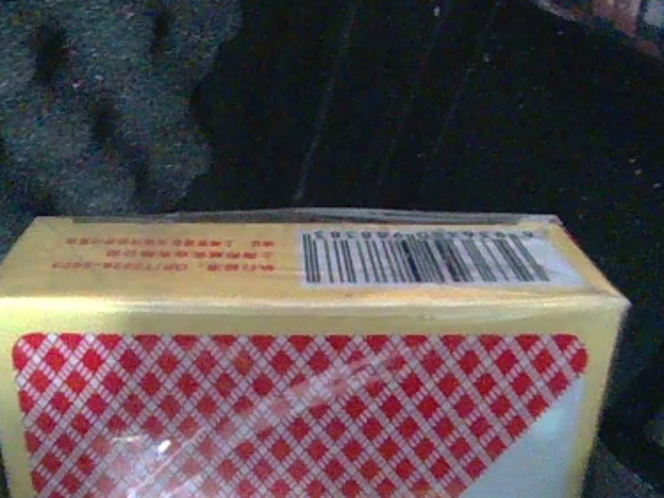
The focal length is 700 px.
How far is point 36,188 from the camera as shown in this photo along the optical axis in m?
0.123

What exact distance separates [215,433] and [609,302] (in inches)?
1.68

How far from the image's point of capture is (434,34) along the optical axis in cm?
13.5

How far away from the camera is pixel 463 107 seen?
0.474ft

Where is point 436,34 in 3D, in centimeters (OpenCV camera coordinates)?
(2.1, -4.2, 13.5)

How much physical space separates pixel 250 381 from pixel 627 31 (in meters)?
0.068

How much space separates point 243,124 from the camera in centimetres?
14.7

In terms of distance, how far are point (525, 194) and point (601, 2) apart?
54 millimetres

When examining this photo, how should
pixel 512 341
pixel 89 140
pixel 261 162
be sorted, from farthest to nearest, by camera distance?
pixel 261 162, pixel 89 140, pixel 512 341

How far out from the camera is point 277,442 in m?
0.075

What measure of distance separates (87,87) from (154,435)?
0.070 meters

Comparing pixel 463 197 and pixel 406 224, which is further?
pixel 463 197

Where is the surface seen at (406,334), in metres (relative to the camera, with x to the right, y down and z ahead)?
(0.007, 0.008, 0.071)

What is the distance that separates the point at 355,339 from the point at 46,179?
7.9 cm

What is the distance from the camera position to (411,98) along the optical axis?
0.469ft

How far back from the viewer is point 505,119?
13.9cm

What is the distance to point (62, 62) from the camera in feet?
0.367

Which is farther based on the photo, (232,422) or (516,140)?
(516,140)

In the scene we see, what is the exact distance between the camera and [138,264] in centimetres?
7.3

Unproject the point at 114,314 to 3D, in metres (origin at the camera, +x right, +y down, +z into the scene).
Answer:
(-0.022, 0.006, 0.068)

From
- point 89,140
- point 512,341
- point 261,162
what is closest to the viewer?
point 512,341

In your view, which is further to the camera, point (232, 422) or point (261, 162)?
point (261, 162)
